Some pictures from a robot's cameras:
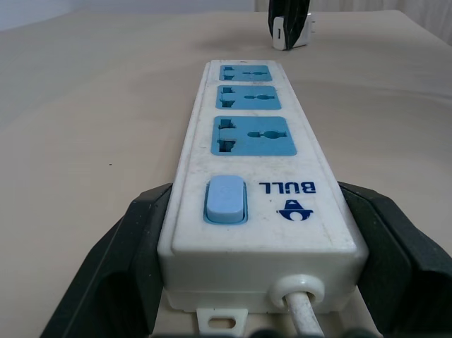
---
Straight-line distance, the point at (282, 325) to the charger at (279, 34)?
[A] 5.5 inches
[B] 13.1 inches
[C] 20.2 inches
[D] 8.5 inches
[B] 13.1 inches
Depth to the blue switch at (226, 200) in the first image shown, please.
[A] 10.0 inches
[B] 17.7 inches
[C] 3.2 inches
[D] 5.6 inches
[C] 3.2 inches
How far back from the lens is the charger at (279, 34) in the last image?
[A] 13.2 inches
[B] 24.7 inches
[A] 13.2 inches
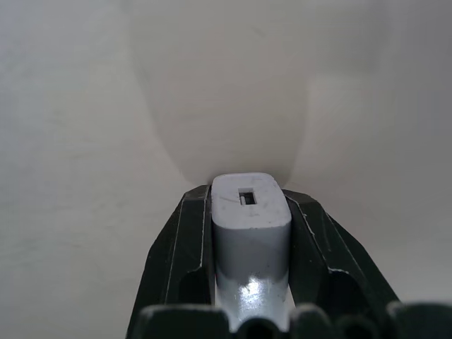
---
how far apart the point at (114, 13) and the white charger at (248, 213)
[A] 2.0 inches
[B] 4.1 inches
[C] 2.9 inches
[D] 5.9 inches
[C] 2.9 inches
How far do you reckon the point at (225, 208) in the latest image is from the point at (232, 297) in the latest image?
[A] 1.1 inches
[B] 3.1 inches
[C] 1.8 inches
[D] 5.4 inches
[A] 1.1 inches
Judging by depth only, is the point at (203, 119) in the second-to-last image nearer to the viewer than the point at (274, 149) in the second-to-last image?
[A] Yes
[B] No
[B] No
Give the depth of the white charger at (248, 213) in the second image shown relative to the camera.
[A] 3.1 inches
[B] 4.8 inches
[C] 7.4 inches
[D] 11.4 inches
[A] 3.1 inches
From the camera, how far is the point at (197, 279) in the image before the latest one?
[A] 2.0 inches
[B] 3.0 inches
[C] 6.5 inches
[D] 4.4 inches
[B] 3.0 inches
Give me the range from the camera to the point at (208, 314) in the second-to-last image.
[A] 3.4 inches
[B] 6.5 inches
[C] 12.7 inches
[A] 3.4 inches
